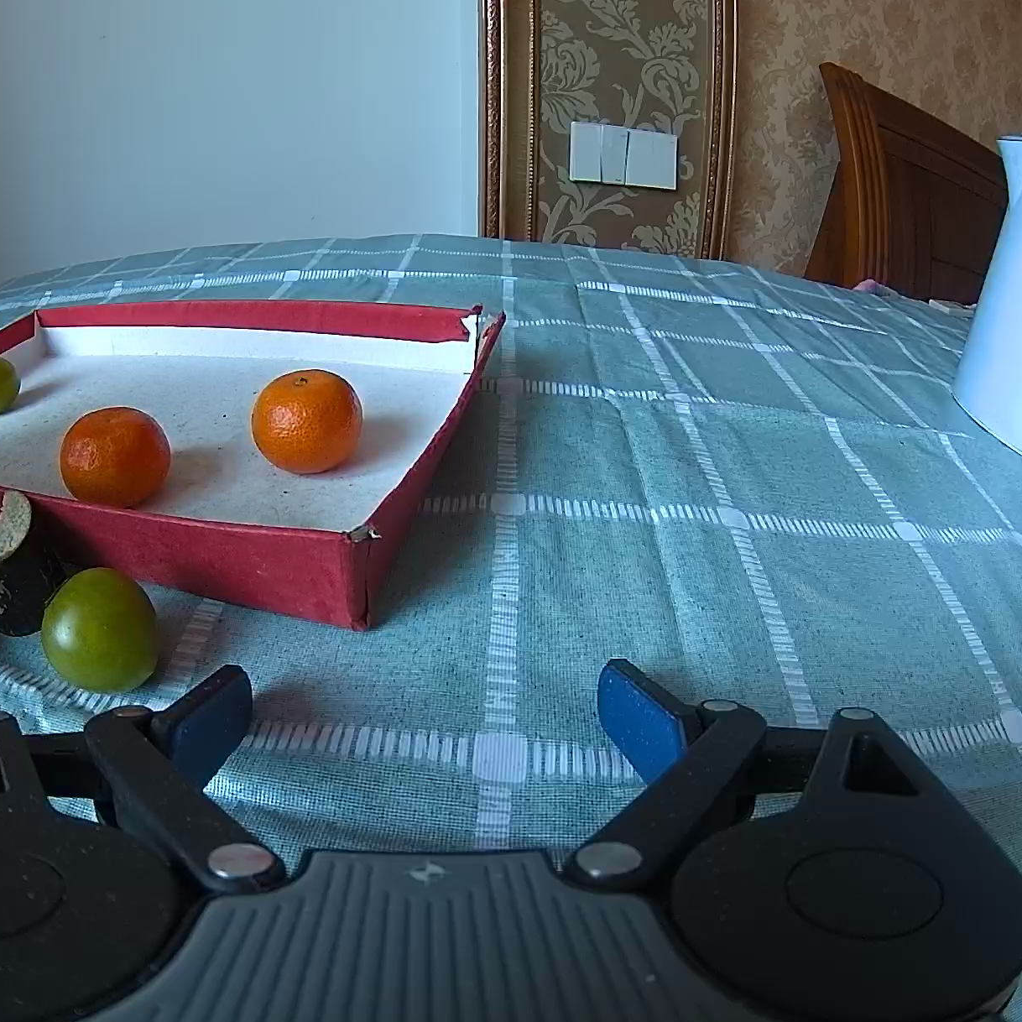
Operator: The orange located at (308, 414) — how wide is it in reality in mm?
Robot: 43
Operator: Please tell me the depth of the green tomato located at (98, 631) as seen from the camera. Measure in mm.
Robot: 145
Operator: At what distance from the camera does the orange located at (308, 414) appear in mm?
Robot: 227
